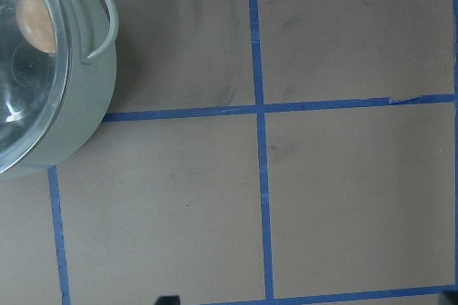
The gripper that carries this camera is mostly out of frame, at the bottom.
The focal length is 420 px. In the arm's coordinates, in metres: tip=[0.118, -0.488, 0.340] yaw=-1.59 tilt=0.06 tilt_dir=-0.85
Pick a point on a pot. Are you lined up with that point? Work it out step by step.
Pot: pixel (33, 103)
Going straight down, the gripper lands at: (273, 181)
Error right in the image ≈ -0.248 m
Error up in the image ≈ 0.092 m
Image right, in the arm's axes = (cos(yaw), sin(yaw)) = (cos(-1.59), sin(-1.59)) = (-0.019, -1.000)
Image up, in the arm's axes = (-sin(yaw), cos(yaw)) = (1.000, -0.019)
Move = error right · image right + error up · image up = -0.248 · (-0.019, -1.000) + 0.092 · (1.000, -0.019) = (0.097, 0.246) m
New position = tip + move = (0.118, -0.488) + (0.097, 0.246) = (0.215, -0.242) m
Length of the move = √(0.097² + 0.246²) = 0.264 m
Lined up (within 0.02 m)? 0.264 ≥ 0.02, so no
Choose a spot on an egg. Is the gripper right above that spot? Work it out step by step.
Egg: pixel (33, 19)
Going straight down, the gripper lands at: (273, 181)
Error right in the image ≈ -0.224 m
Error up in the image ≈ 0.169 m
Image right, in the arm's axes = (cos(yaw), sin(yaw)) = (cos(-1.59), sin(-1.59)) = (-0.019, -1.000)
Image up, in the arm's axes = (-sin(yaw), cos(yaw)) = (1.000, -0.019)
Move = error right · image right + error up · image up = -0.224 · (-0.019, -1.000) + 0.169 · (1.000, -0.019) = (0.173, 0.221) m
New position = tip + move = (0.118, -0.488) + (0.173, 0.221) = (0.291, -0.267) m
Length of the move = √(0.173² + 0.221²) = 0.281 m
Lined up (within 0.02 m)? 0.281 ≥ 0.02, so no
